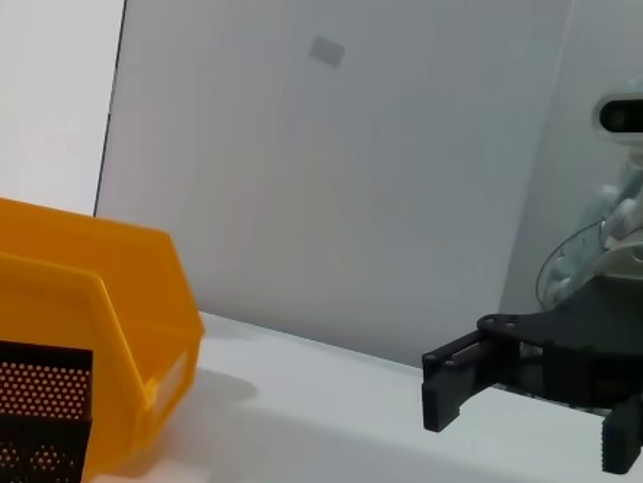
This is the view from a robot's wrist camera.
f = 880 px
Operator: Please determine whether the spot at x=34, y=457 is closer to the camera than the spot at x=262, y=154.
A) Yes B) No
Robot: A
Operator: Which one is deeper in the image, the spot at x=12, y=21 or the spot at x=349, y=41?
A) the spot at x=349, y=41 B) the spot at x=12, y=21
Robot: A
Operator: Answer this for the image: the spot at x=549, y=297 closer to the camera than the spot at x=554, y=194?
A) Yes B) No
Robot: A
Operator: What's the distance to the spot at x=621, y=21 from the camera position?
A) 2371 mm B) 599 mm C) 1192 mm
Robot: A
